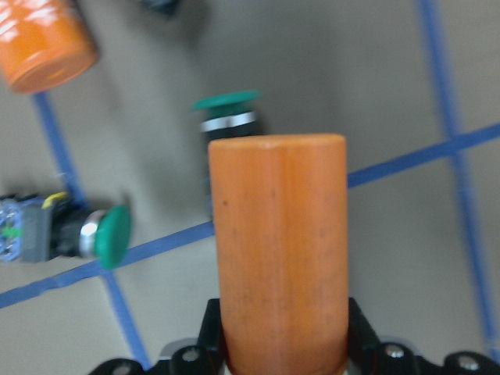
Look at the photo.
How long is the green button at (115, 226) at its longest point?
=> Measured along its longest side, the green button at (115, 226) is about 3.5cm.
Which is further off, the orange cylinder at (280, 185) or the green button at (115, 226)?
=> Comparing the orange cylinder at (280, 185) with the green button at (115, 226), the object at greater depth is the green button.
